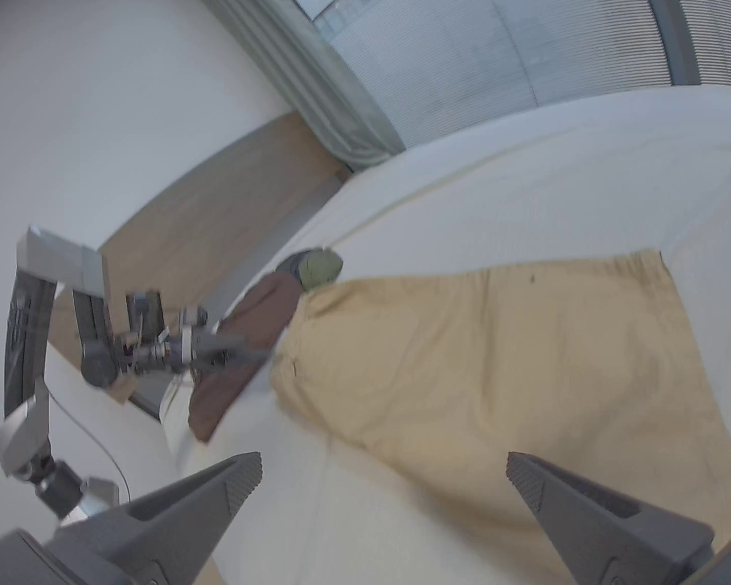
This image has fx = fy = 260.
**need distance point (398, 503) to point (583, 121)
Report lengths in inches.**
approximately 33.8 inches

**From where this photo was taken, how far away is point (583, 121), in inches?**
approximately 19.1 inches

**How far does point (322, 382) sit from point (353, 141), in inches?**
approximately 49.9 inches

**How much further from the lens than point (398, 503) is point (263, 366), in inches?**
approximately 11.8 inches

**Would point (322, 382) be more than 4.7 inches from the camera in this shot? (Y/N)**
Y

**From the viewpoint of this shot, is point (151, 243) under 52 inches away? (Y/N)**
Y

